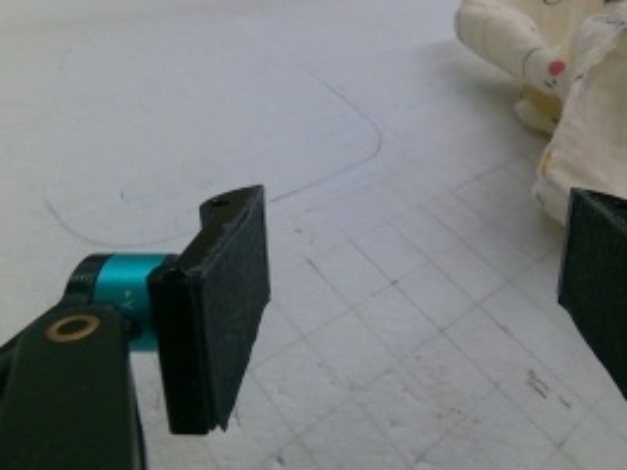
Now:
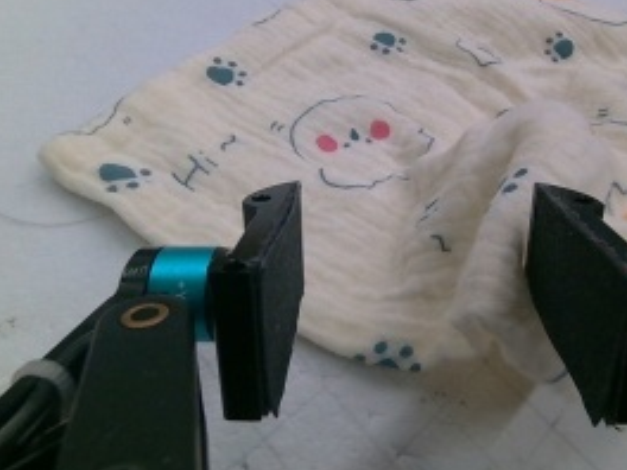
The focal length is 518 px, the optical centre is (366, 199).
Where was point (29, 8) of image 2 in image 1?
[106, 68]
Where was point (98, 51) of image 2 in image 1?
[162, 105]
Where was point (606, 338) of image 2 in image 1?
on the gripper
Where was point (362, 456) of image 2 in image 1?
[384, 459]
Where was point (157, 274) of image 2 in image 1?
on the gripper
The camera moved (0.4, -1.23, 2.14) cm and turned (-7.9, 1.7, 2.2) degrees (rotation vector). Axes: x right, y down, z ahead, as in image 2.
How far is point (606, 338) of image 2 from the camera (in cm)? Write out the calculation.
Match in image 1: it moves with the camera, so can't triangulate
Depth ≈ 7.2 cm
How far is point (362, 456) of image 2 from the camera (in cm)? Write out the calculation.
Match in image 1: (384, 459)
Lens distortion: small
Corrected for the turn = (384, 459) rotated by (7.9, -1.7, -2.2) degrees = (376, 374)
Shift in y = 374 - 456 = -82 px
Pixels from centre = 374 - 199 = 175 px
Depth = (focal length * move down - pixels from centre * move ahead) / shift = (518 * (-1.23) - 175 * 2.14) / (-82) = (-637.14 - 374.5) / (-82) = -1011.64 / (-82) = 12.3 cm
